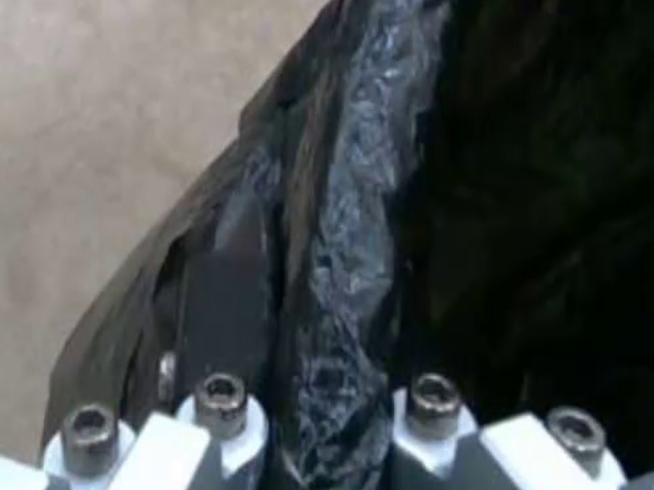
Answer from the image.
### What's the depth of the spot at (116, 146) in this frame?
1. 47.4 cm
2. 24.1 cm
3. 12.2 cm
1.

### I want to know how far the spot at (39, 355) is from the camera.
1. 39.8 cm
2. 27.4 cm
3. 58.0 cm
1.

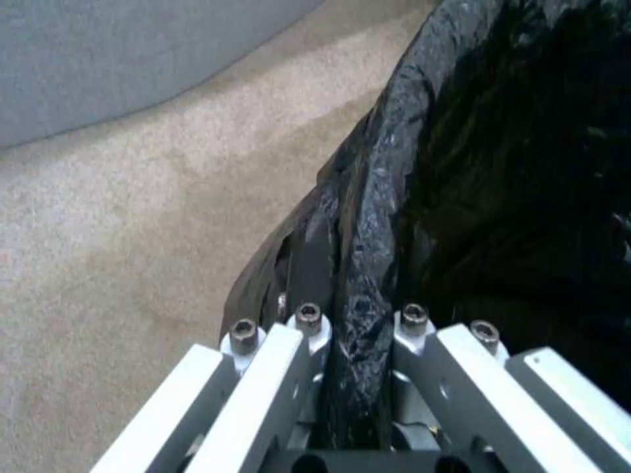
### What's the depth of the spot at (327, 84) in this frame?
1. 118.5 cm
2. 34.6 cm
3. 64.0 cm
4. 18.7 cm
3.

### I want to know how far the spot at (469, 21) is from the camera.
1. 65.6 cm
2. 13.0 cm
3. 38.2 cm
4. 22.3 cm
2.

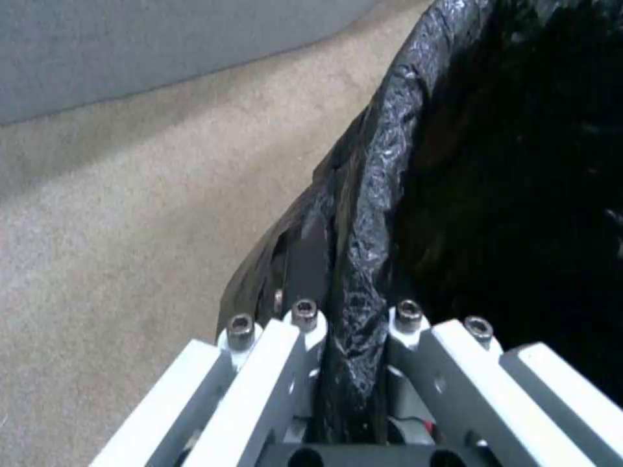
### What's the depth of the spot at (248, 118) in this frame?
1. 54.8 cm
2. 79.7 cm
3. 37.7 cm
1.

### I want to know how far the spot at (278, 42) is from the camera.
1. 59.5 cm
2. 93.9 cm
1.

